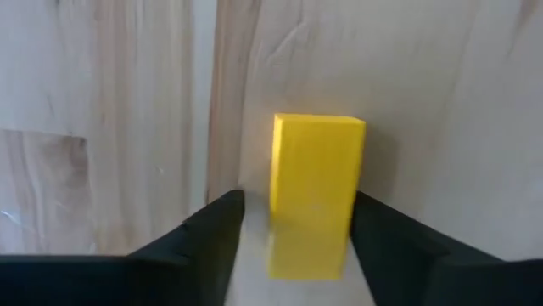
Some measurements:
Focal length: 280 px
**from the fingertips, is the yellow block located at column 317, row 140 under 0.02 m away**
no

